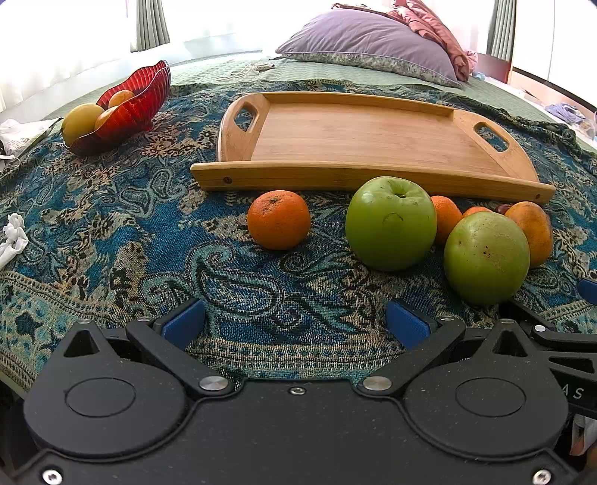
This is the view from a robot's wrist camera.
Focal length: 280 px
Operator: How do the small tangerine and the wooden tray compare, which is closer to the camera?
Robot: small tangerine
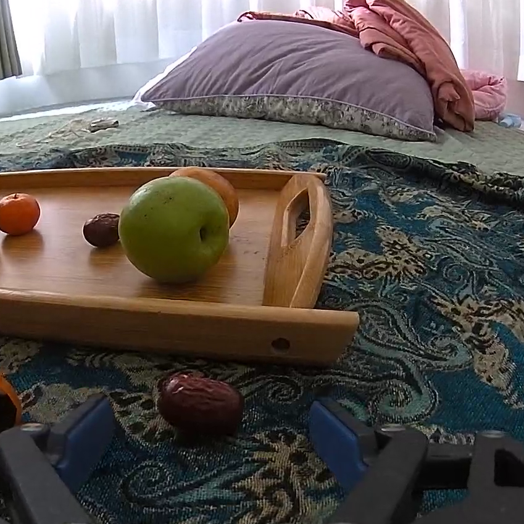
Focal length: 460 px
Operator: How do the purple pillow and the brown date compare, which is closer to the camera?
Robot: brown date
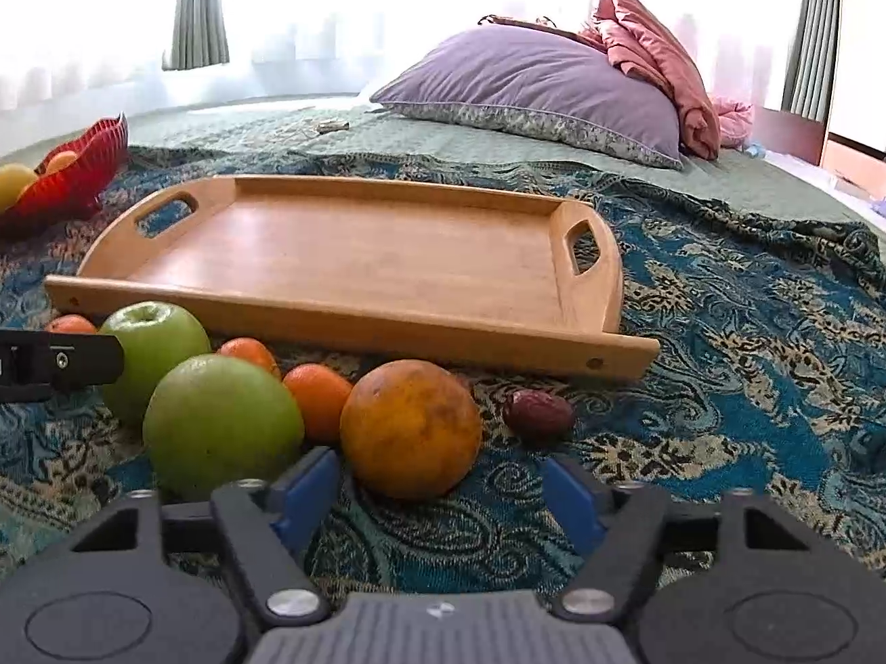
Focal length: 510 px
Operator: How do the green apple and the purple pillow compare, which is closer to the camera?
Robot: green apple
